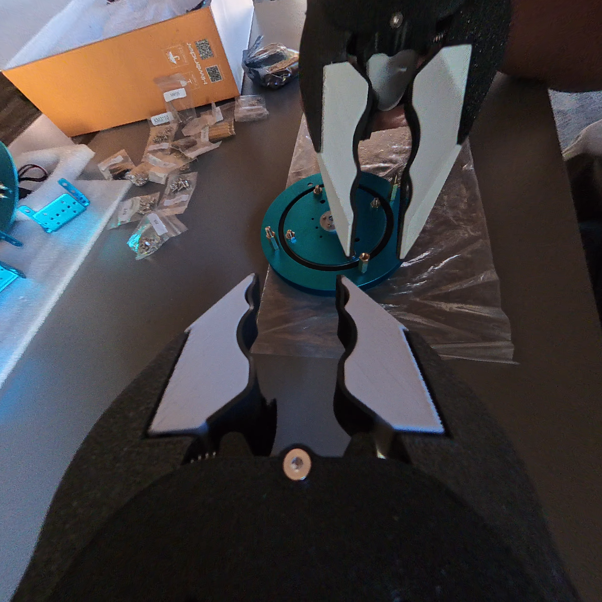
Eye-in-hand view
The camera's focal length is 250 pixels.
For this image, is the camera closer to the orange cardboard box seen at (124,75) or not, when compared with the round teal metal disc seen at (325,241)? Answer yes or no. no
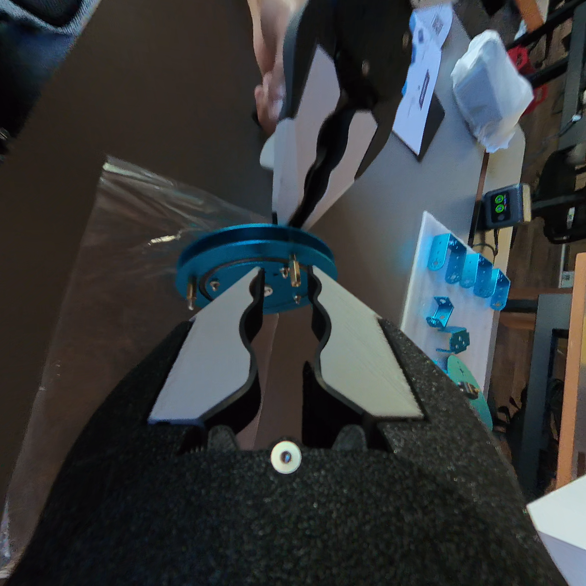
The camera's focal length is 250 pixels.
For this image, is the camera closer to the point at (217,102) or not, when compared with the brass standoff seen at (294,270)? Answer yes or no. no
